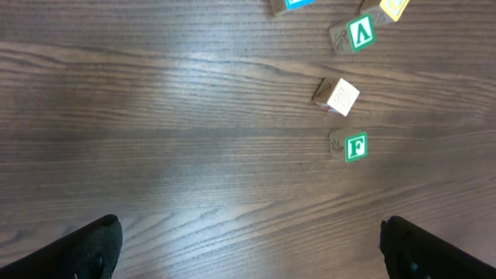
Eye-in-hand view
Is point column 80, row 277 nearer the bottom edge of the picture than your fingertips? yes
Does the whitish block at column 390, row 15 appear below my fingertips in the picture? no
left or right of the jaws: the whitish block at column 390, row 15 right
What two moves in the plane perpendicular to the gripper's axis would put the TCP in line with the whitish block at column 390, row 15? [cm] right: 14.6 centimeters / up: 7.4 centimeters
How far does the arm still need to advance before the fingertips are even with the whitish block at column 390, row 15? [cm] 21.7 centimeters
